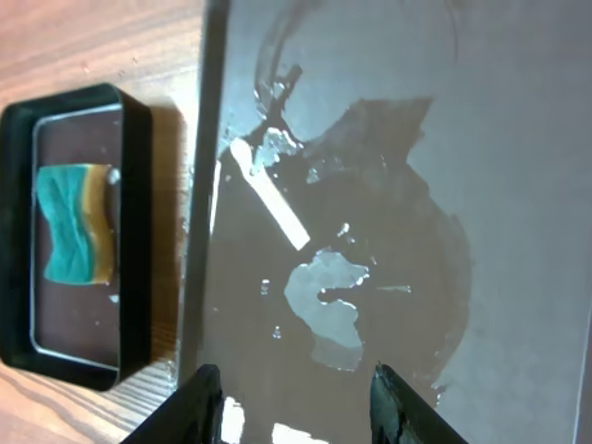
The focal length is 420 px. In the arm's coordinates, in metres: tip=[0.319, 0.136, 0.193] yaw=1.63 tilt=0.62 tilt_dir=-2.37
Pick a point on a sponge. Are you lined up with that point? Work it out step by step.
Sponge: pixel (75, 224)
Spot straight below the gripper: (425, 292)
Offset right in the picture ≈ -0.308 m
Offset up in the picture ≈ 0.048 m
Picture right, in the arm's axes = (cos(yaw), sin(yaw)) = (cos(1.63), sin(1.63)) = (-0.059, 0.998)
Picture up, in the arm's axes = (-sin(yaw), cos(yaw)) = (-0.998, -0.059)
Move = offset right × picture right + offset up × picture up = -0.308 × (-0.059, 0.998) + 0.048 × (-0.998, -0.059) = (-0.030, -0.310) m
New position = tip + move = (0.319, 0.136) + (-0.030, -0.310) = (0.289, -0.174) m
Distance to move = √((-0.030)² + (-0.310)²) = 0.311 m
Lined up (within 0.02 m)? 0.311 ≥ 0.02, so no
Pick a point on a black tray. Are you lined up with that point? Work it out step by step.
Black tray: pixel (139, 232)
Spot straight below the gripper: (425, 292)
Offset right in the picture ≈ -0.245 m
Offset up in the picture ≈ 0.042 m
Picture right, in the arm's axes = (cos(yaw), sin(yaw)) = (cos(1.63), sin(1.63)) = (-0.059, 0.998)
Picture up, in the arm's axes = (-sin(yaw), cos(yaw)) = (-0.998, -0.059)
Move = offset right × picture right + offset up × picture up = -0.245 × (-0.059, 0.998) + 0.042 × (-0.998, -0.059) = (-0.027, -0.247) m
New position = tip + move = (0.319, 0.136) + (-0.027, -0.247) = (0.292, -0.111) m
Distance to move = √((-0.027)² + (-0.247)²) = 0.248 m
Lined up (within 0.02 m)? 0.248 ≥ 0.02, so no
